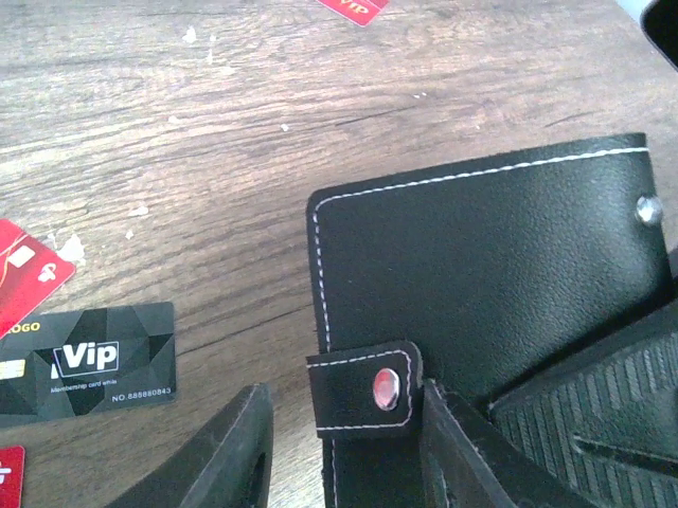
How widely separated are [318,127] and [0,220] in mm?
205

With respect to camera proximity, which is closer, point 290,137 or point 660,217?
point 660,217

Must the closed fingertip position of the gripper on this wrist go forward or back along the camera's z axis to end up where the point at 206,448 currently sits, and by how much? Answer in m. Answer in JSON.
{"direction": "back", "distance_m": 0.031}

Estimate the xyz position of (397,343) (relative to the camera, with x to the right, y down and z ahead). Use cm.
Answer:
(1.2, 1.9, 9.3)

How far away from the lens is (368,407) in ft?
0.307

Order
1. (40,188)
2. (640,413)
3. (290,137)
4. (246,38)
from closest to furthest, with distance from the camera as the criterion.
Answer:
(640,413) < (40,188) < (290,137) < (246,38)

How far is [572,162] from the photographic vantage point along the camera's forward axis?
0.267 feet

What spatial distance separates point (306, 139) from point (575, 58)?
1.031ft

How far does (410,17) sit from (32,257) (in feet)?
1.205

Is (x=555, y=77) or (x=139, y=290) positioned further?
(x=555, y=77)

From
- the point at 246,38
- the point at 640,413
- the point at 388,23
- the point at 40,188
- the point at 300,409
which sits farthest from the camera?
the point at 388,23

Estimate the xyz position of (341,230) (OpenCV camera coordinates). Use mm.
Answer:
(0, -7, 100)

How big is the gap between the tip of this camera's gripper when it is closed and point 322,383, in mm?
8

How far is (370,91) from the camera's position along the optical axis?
0.336m

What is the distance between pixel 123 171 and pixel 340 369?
0.226 metres

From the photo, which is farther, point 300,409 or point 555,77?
point 555,77

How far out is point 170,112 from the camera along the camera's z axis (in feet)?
0.936

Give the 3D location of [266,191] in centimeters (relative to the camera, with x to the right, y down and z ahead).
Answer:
(-5.1, -4.4, 27.5)

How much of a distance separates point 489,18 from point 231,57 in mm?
272

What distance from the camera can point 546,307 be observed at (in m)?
0.085

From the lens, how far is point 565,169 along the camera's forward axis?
8.2 centimetres

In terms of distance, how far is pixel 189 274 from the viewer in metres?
0.240

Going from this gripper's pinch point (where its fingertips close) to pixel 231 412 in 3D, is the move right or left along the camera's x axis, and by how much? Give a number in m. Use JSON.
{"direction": "left", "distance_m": 0.022}

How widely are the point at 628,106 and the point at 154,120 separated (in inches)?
17.02

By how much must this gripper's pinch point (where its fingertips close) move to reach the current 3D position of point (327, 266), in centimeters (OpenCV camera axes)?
(-0.4, -3.3, 0.7)

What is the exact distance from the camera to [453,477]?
72 millimetres

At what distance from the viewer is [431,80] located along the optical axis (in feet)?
1.175
